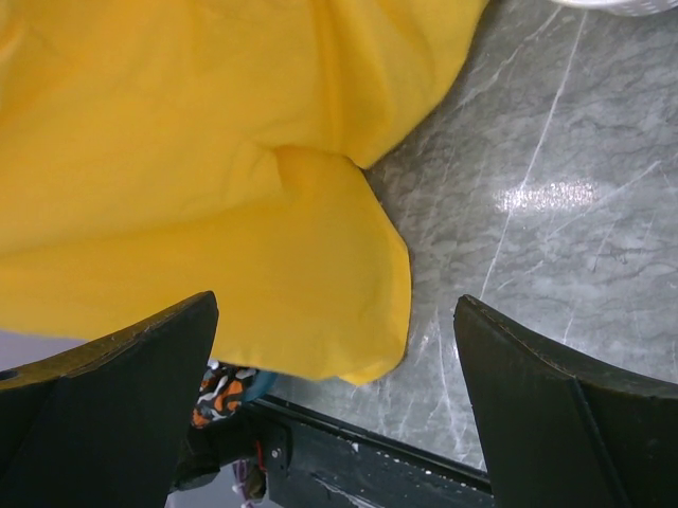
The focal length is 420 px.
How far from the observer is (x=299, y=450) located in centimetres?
54.4

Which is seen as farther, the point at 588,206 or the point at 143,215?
the point at 588,206

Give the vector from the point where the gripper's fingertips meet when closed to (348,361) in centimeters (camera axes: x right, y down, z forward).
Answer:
(0.6, 8.5, 24.1)

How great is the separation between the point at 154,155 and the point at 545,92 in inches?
12.14

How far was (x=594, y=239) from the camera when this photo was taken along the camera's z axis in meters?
0.32

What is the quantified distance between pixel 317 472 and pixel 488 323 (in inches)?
19.33

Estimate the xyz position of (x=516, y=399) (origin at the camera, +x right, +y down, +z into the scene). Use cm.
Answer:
(3.8, 3.4, 9.4)

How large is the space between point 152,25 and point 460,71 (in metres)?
0.26

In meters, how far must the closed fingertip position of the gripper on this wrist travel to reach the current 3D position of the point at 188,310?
0.05

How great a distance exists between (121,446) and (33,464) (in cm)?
2.5

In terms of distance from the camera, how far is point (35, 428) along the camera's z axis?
0.213ft

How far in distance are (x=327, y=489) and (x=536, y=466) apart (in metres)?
0.50

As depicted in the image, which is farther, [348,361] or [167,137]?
[348,361]

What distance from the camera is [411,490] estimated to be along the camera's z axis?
0.43 metres

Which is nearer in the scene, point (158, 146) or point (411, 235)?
point (158, 146)

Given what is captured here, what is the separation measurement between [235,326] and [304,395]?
0.26 metres

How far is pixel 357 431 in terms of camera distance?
0.48 m

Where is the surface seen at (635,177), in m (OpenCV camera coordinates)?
(0.209, -0.054, 0.298)

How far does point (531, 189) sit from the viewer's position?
347 mm

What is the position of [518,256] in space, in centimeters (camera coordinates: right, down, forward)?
(14.7, 0.4, 35.6)

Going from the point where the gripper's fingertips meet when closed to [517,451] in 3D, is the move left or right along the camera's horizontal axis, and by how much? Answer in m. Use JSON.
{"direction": "right", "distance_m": 0.044}

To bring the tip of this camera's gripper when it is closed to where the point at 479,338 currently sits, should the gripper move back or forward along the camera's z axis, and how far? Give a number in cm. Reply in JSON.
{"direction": "back", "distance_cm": 3.0}

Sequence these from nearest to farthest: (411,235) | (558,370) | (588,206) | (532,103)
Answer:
(558,370), (588,206), (532,103), (411,235)

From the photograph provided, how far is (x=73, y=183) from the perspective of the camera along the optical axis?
262mm

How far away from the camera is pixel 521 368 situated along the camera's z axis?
0.09 metres

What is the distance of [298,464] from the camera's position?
545 mm

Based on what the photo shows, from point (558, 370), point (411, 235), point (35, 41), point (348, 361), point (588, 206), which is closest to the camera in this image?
point (558, 370)
